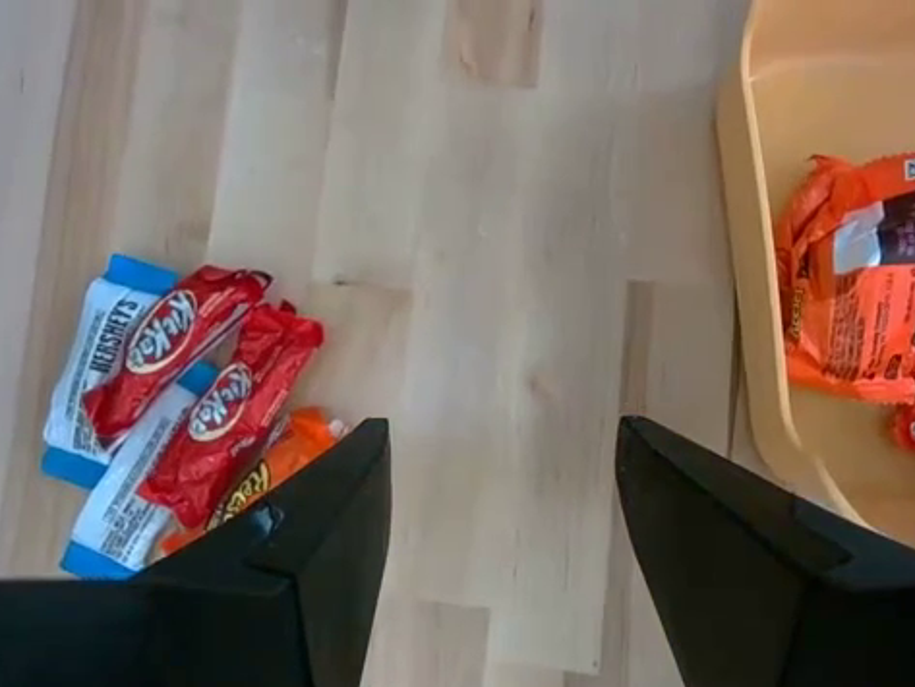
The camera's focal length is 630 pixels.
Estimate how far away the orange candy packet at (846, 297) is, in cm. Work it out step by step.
Physical size ≈ 8.0 cm
Opposite edges: (837, 393), (860, 166)
Size in the image = sqrt((860 - 837)^2 + (393 - 166)^2) = 228 px
Depth = focal length * physical size / size in the image = 630 * 8.0 / 228 = 22.1 cm
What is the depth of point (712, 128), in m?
0.265
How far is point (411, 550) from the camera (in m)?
0.249
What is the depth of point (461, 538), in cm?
24.9
